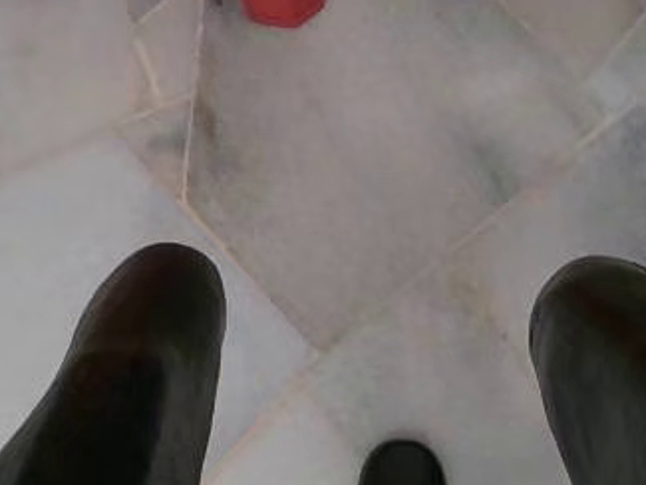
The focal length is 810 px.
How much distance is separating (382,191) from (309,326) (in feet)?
0.419

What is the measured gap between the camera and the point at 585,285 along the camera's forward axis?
0.096 metres

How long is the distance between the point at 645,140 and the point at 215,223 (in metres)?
0.365

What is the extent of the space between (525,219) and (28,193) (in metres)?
0.420

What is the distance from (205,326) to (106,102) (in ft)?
2.096

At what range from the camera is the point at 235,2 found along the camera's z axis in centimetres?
70.5

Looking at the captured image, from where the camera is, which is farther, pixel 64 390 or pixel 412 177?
pixel 412 177

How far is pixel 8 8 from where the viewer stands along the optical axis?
0.715 meters

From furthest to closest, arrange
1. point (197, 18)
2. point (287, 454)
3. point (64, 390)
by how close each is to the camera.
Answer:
1. point (197, 18)
2. point (287, 454)
3. point (64, 390)

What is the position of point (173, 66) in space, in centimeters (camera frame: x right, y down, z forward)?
(-12.9, -15.1, 69.9)

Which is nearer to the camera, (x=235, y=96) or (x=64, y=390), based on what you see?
(x=64, y=390)

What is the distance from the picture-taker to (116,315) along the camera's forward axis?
0.086 metres

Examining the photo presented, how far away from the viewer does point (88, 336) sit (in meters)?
0.082

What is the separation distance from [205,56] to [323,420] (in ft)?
1.063

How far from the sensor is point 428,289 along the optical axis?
0.659m

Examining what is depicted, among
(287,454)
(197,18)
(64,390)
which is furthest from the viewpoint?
(197,18)

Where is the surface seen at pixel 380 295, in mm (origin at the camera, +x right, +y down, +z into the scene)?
(47, 43, 660)

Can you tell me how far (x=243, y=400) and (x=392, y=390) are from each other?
121mm

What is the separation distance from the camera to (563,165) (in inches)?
26.46

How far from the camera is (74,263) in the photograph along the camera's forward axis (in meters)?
0.677

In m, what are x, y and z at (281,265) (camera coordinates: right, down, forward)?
(-0.035, 0.019, 0.668)

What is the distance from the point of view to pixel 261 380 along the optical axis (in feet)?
2.144
